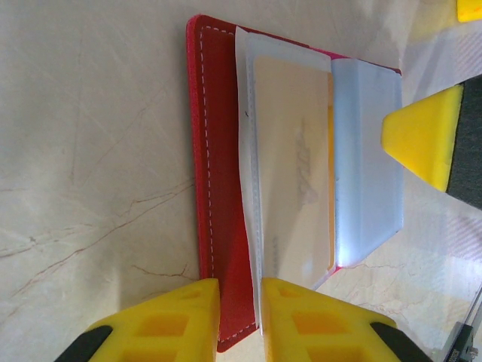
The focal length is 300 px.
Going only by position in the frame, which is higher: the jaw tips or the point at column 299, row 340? the jaw tips
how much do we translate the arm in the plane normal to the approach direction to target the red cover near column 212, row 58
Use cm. left by 0.8; up by 6.7
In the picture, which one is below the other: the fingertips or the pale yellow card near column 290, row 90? the fingertips
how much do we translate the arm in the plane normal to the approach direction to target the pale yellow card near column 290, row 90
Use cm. right by 1.7; up by 5.7
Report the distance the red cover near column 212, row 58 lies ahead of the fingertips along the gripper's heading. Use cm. 2.2
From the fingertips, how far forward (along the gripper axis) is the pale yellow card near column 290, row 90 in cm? 3.4
